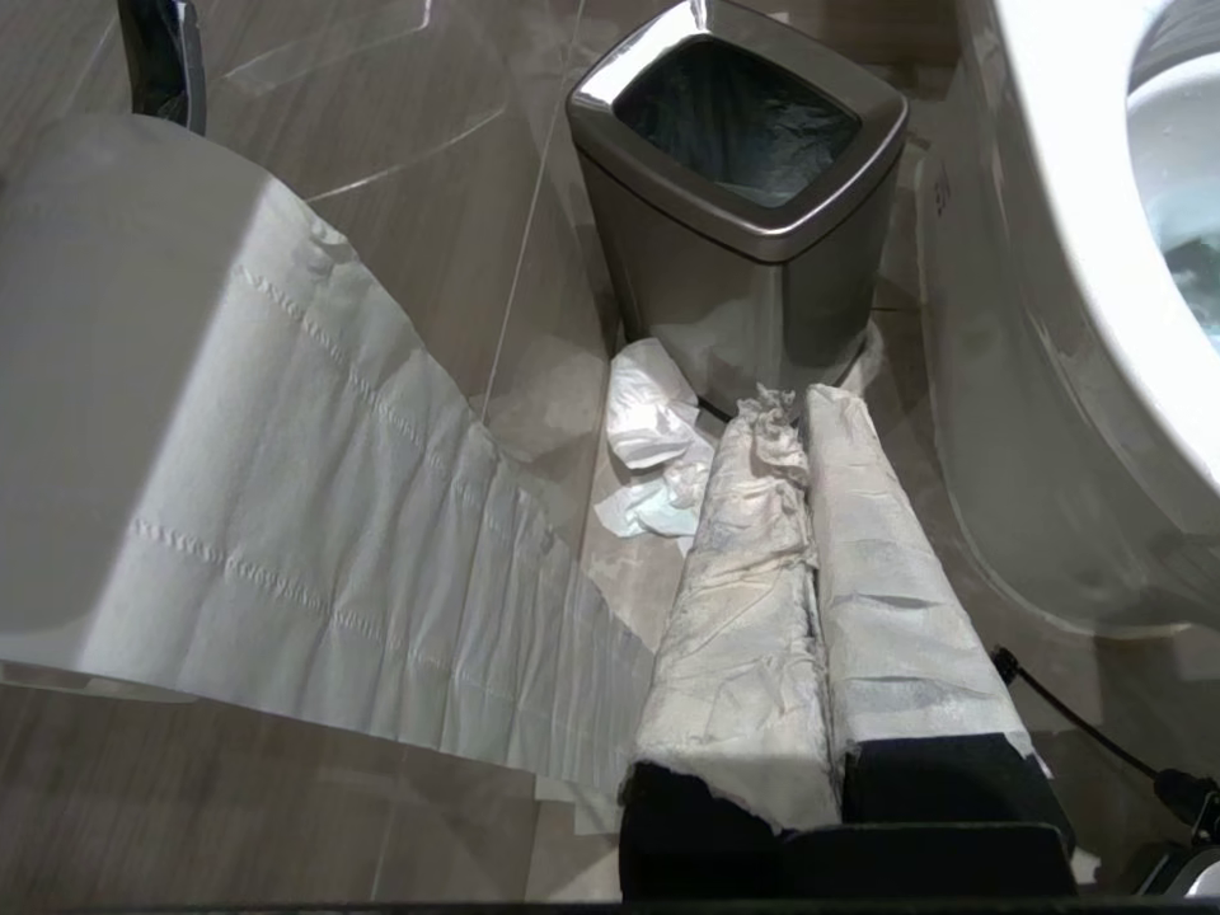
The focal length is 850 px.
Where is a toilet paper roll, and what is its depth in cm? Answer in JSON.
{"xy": [224, 519], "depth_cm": 14.8}
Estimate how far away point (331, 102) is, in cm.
33.0
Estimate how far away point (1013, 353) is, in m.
0.61
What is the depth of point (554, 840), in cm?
65.6
